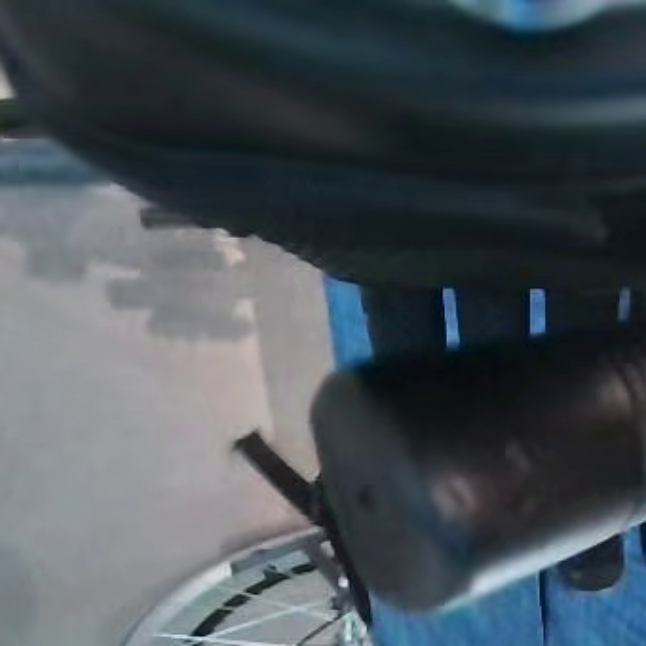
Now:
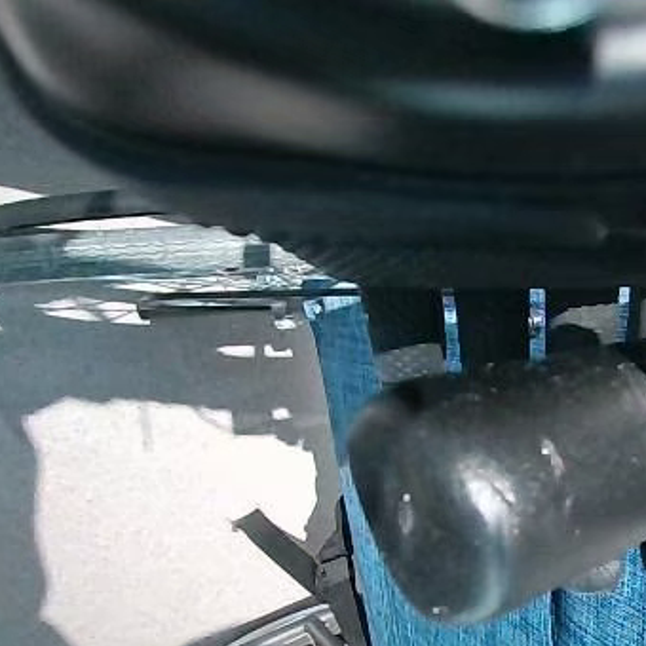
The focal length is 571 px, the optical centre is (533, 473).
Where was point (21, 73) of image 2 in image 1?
on the gripper
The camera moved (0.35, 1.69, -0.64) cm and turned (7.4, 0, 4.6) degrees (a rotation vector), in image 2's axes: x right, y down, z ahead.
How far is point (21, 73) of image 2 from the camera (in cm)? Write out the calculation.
In image 1: it moves with the camera, so can't triangulate
Depth by eye ≈ 4.2 cm
